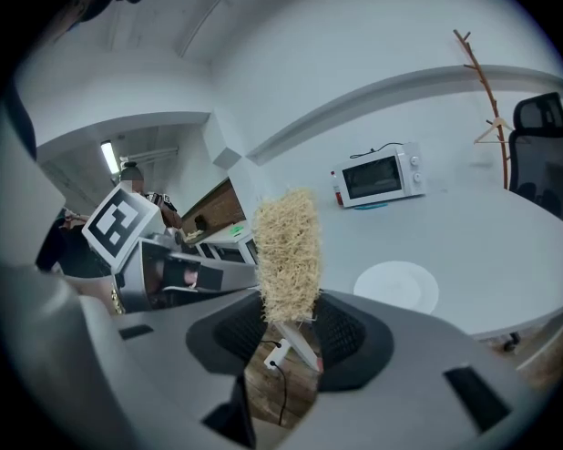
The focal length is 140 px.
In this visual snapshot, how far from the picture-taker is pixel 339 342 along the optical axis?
66 millimetres

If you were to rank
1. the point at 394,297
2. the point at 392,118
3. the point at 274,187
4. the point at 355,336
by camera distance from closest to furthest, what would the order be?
the point at 355,336 → the point at 394,297 → the point at 392,118 → the point at 274,187

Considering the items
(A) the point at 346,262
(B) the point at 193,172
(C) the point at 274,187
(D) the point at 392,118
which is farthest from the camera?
(B) the point at 193,172

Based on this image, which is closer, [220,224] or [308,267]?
[308,267]

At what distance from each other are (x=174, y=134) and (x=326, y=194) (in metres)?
3.426

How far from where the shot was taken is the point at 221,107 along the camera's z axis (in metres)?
1.233

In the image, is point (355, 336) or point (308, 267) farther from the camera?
point (308, 267)

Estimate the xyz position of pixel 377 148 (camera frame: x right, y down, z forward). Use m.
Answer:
(0.700, -0.556, 0.797)

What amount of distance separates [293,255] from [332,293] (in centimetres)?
3.9

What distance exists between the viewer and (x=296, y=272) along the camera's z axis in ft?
0.316

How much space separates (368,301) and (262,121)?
57.50 inches

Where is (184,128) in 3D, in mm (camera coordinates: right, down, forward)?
(-1896, -1841, 2017)

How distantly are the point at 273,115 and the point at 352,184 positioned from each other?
3.141 ft

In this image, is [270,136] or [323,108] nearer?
[323,108]

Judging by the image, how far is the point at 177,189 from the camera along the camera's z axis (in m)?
3.090

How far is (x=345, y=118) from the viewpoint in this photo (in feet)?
2.744

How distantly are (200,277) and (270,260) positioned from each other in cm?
6.7

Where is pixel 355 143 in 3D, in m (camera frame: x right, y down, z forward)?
(0.564, -0.623, 0.874)

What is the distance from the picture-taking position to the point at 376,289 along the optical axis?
205mm

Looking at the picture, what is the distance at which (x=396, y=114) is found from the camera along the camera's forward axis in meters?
0.611

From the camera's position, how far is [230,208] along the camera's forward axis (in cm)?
209.4

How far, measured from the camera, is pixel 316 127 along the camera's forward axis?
99.2 centimetres

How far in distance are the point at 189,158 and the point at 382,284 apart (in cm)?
311.0
